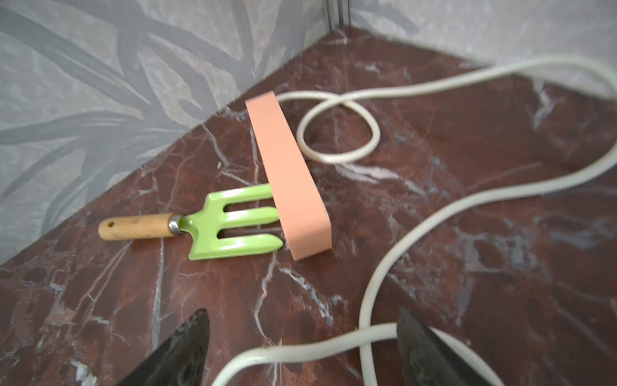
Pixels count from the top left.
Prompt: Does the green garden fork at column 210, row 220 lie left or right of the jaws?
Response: left

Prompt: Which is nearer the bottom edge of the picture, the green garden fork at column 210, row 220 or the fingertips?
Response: the fingertips

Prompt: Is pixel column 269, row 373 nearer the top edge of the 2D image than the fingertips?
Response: no

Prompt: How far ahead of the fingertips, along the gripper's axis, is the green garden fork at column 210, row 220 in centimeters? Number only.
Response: 11.9

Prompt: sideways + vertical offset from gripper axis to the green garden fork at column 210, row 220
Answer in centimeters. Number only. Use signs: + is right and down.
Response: -9.2, 3.0

